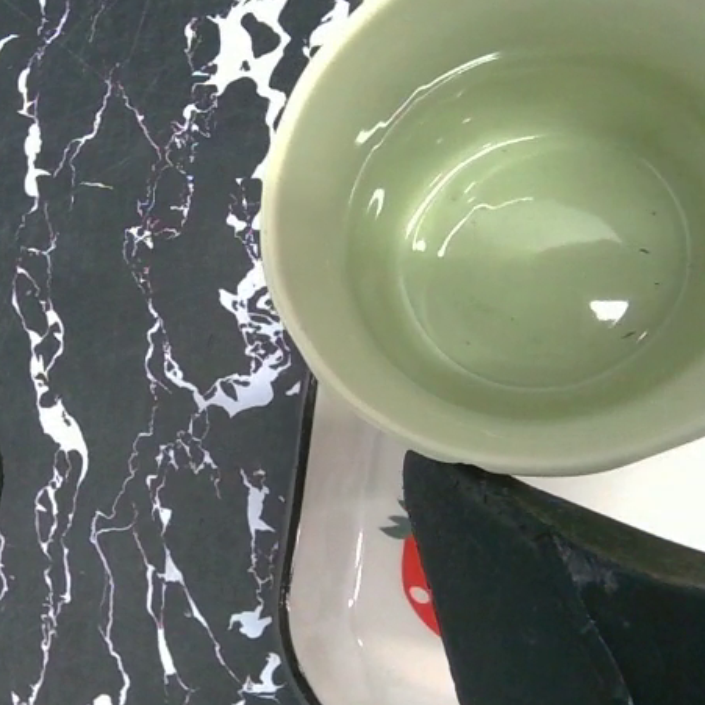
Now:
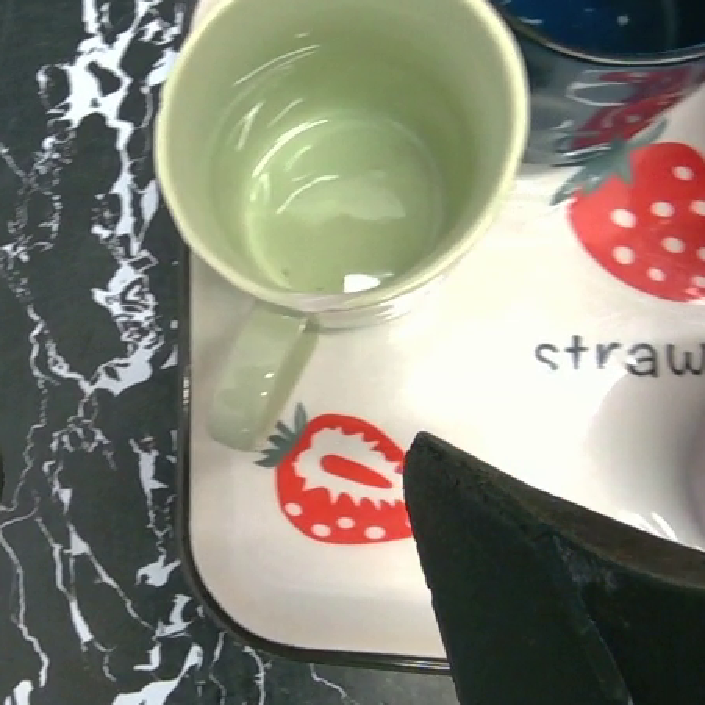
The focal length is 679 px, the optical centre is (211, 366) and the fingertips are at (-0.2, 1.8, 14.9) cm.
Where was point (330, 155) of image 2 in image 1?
[530, 180]
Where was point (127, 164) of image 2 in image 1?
[273, 144]
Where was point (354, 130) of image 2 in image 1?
[564, 151]
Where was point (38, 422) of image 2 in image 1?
[145, 430]
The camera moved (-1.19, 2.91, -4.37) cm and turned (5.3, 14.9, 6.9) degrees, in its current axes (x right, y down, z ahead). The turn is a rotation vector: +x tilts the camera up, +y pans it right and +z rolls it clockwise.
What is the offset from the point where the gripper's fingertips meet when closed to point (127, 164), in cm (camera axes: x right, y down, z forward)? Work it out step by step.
Same point in image 1: (273, 144)
Lens distortion: small
With the camera's turn undone = (273, 144) rotated by (-5.3, -14.9, -6.9) degrees = (73, 214)
Disparity in x = 73 - 127 = -54 px
Pixels from centre = 73 - 211 = -138 px
Depth = (focal length * move right - pixels from centre * move ahead) / disparity = (679 * (-1.19) - (-138) * (-4.37)) / (-54) = (-808.01 - 603.06) / (-54) = -1411.07 / (-54) = 26.1 cm
Right of the camera = (x - centre x) * depth / focal length = (127 - 211) * 26.1 / 679 = -3.2 cm
Down from the camera = (y - centre y) * depth / focal length = (164 - 366) * 26.1 / 679 = -7.8 cm
Offset = (right, down, depth) - fingertips = (-3.2, -7.8, 26.1) - (-0.2, 1.8, 14.9) = (-3.0, -9.6, 11.2) cm
Between the fingers? no
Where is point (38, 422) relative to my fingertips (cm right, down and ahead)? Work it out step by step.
Same point in image 1: (145, 430)
Lens distortion: small
With the camera's turn undone = (145, 430) rotated by (-5.3, -14.9, -6.9) degrees = (-31, 520)
Disparity in y = 520 - 422 = 98 px
Pixels from centre = 520 - 366 = 154 px
Depth = (focal length * move down - pixels from centre * move ahead) / disparity = (679 * 2.91 - 154 * (-4.37)) / 98 = (1975.89 - (-672.98)) / 98 = 2648.87 / 98 = 27.0 cm
Right of the camera = (x - centre x) * depth / focal length = (38 - 211) * 27.0 / 679 = -6.9 cm
Down from the camera = (y - centre y) * depth / focal length = (422 - 366) * 27.0 / 679 = 2.2 cm
Offset = (right, down, depth) - fingertips = (-6.9, 2.2, 27.0) - (-0.2, 1.8, 14.9) = (-6.7, 0.4, 12.1) cm
Between the fingers? no
